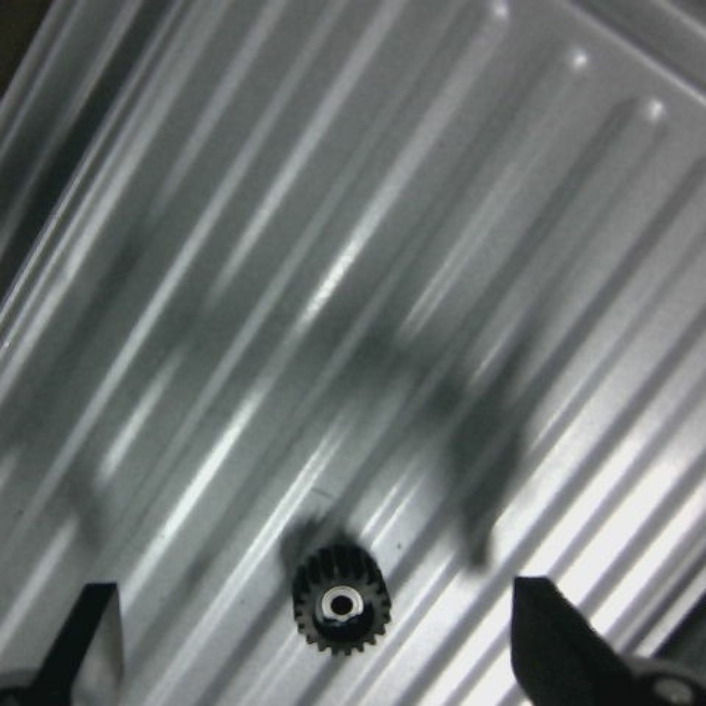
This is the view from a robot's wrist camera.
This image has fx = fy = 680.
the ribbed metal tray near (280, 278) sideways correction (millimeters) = left 8
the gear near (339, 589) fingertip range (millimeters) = 14
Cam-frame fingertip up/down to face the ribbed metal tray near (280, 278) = up
